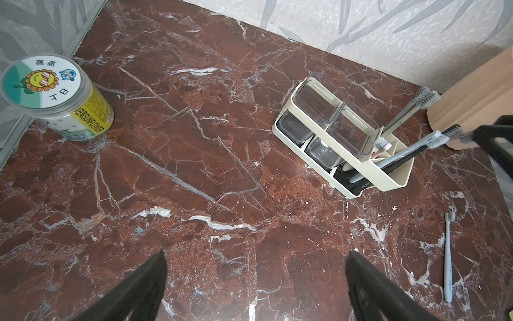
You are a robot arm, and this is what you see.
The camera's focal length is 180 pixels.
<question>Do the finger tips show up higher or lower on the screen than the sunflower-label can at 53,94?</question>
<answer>lower</answer>
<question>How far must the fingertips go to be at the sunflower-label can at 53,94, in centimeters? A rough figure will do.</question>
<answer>31</answer>
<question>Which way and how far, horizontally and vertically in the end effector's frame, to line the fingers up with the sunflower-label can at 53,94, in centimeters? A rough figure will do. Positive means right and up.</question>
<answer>[-25, 6]</answer>
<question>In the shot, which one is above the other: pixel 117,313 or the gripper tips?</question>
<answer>the gripper tips</answer>
